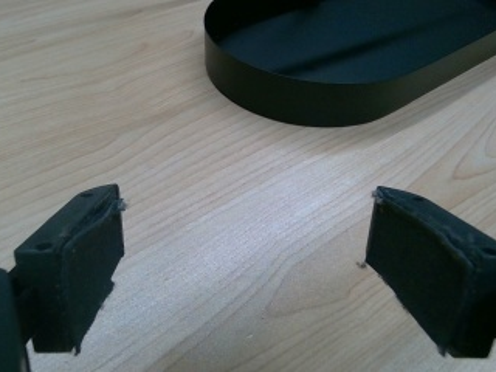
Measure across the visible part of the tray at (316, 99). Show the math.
Physical span ≈ 20.3 cm
Edge pixels: (205, 63), (479, 63)
Apparent span = 479 − 205 = 274 px
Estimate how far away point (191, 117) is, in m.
0.214
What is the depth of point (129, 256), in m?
0.152
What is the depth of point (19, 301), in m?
0.062
